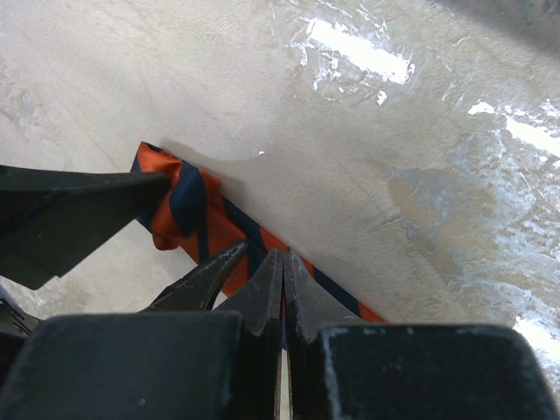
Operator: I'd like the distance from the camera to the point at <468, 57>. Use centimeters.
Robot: 12.7 cm
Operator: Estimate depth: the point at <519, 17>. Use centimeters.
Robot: 11.9 cm
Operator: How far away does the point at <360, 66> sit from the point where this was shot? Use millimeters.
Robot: 145 mm
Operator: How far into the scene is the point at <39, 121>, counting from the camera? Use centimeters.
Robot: 24.8 cm
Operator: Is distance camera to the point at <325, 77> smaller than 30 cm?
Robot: yes
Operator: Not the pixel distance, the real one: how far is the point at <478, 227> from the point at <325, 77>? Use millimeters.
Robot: 90 mm
